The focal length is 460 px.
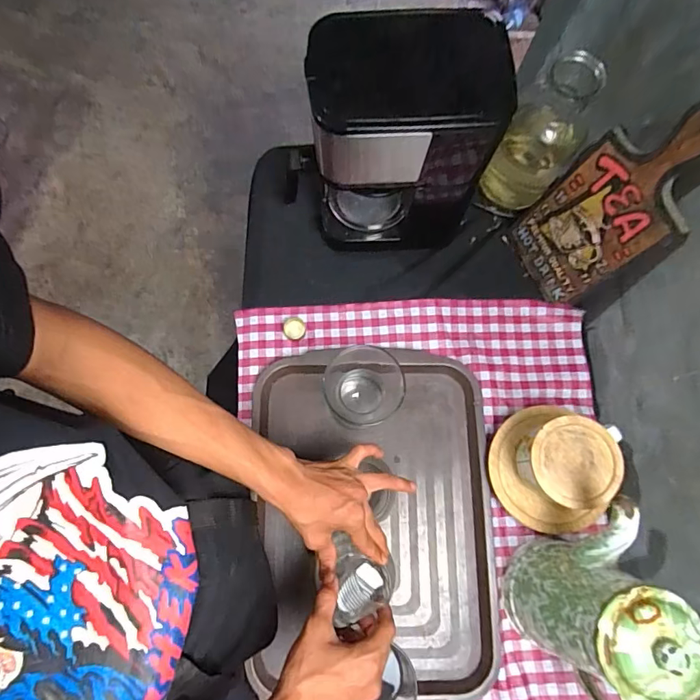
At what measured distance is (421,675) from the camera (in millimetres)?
532

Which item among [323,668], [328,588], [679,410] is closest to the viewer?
[323,668]

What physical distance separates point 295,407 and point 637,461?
43.4cm

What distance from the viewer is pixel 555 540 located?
0.57m

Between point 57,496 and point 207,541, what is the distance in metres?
0.14

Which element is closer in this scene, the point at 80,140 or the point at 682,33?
the point at 682,33

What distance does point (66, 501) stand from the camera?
0.28 m

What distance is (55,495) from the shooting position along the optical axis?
0.27m

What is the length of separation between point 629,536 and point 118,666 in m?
0.43

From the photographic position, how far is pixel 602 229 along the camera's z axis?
1.825ft

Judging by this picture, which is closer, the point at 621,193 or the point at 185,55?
the point at 621,193

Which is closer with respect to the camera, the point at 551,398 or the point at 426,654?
the point at 426,654

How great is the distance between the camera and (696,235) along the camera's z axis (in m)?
0.48

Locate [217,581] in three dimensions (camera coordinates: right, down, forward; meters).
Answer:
(-0.115, 0.202, 0.386)

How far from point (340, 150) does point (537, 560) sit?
1.657ft

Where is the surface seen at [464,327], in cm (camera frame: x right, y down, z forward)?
(16.1, -2.9, 65.5)

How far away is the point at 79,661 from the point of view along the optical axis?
279mm

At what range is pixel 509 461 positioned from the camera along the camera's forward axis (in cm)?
58.0

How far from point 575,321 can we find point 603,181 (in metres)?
0.19

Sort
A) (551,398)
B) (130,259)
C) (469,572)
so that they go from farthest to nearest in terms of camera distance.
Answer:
(130,259) → (551,398) → (469,572)

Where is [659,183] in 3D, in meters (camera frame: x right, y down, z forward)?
(0.317, -0.169, 0.490)

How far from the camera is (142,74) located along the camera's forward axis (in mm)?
1450

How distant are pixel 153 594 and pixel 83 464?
4.41 inches
